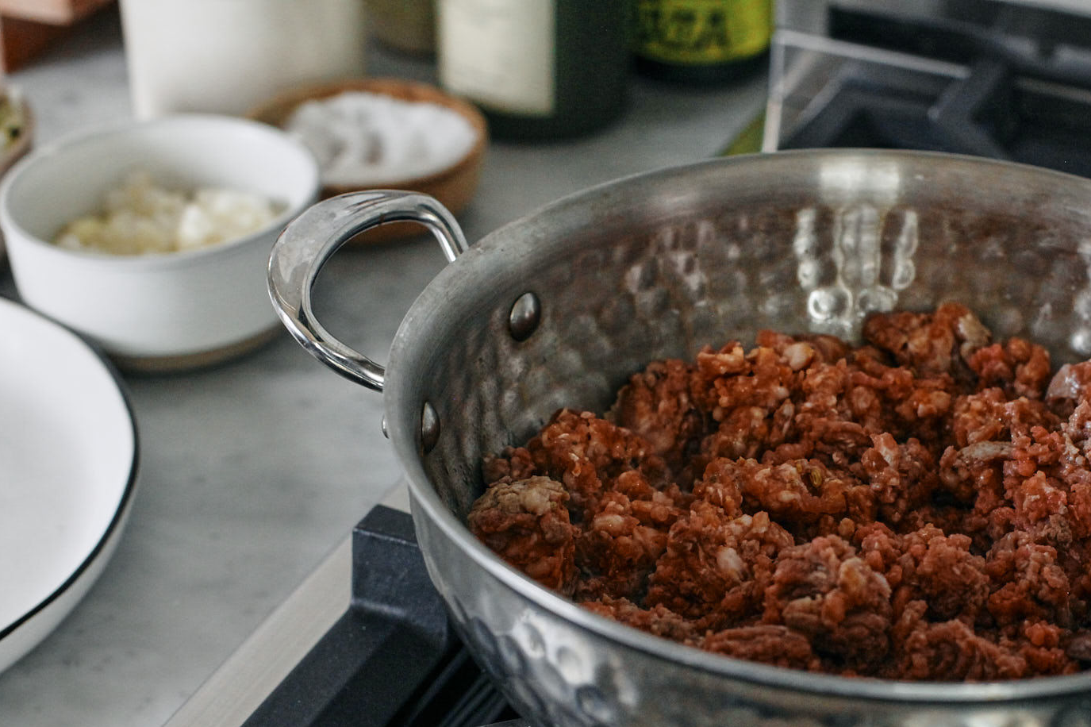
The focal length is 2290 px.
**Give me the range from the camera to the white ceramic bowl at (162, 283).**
Its depth is about 30 inches.

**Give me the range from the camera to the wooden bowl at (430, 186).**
Its depth is about 34 inches.

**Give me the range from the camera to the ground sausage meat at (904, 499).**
Its depth is about 26 inches.

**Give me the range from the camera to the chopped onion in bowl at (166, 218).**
Its depth is about 33 inches.

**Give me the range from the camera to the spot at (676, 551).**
Its depth is about 25 inches.

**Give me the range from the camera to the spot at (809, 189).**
Its depth is about 27 inches.

